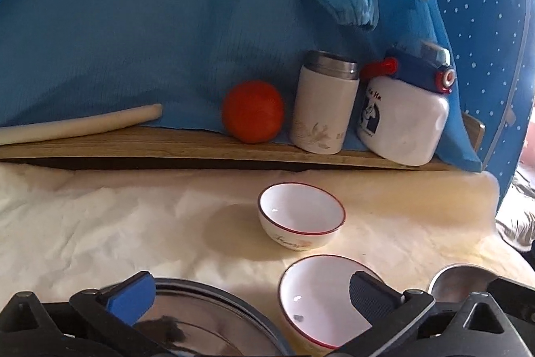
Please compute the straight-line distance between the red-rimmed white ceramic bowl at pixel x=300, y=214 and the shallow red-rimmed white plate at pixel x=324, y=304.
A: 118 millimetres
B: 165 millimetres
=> A
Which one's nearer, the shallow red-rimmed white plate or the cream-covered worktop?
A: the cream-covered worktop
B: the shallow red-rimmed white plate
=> B
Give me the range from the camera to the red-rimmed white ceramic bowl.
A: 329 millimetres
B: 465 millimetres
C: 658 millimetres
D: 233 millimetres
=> A
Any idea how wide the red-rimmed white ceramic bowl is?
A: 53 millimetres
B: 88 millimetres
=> B
